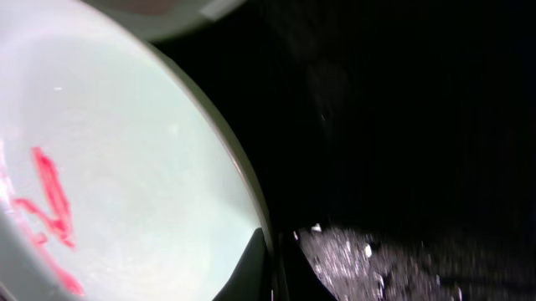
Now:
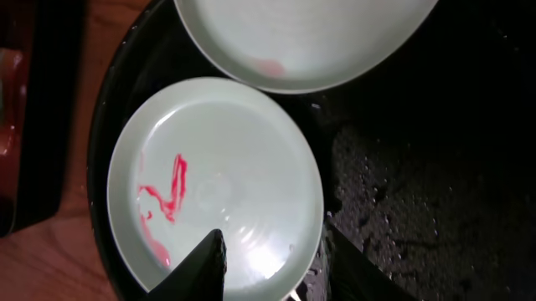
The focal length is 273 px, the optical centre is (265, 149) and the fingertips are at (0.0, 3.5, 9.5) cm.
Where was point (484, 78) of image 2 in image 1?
out of view
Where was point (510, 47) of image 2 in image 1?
out of view
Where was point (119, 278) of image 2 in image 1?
out of view
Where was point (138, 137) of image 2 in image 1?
out of view
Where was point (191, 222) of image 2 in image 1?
[93, 247]
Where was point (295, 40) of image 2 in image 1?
out of view
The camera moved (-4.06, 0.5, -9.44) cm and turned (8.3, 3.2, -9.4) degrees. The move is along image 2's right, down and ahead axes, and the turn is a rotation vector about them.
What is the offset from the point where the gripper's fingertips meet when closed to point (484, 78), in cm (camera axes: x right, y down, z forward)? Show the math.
Match in image 1: out of view, so can't triangulate
Estimated depth ≈ 16.3 cm
Right of the camera ≈ 13.3 cm
Down from the camera ≈ -4.3 cm
Offset = (right, down, depth) - fingertips = (13.3, -4.3, 16.3) - (0.0, 3.5, 9.5) = (13.3, -7.8, 6.8) cm
Between the fingers? no
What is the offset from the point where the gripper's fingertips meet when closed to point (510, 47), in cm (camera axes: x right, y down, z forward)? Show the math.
Match in image 1: out of view, so can't triangulate
Estimated depth ≈ 15.9 cm
Right of the camera = (x - centre x) · depth / focal length = (510 - 265) · 15.9 / 273 = 14.3 cm
Down from the camera = (y - centre y) · depth / focal length = (47 - 149) · 15.9 / 273 = -5.9 cm
Offset = (right, down, depth) - fingertips = (14.3, -5.9, 15.9) - (0.0, 3.5, 9.5) = (14.3, -9.4, 6.4) cm
Between the fingers? no
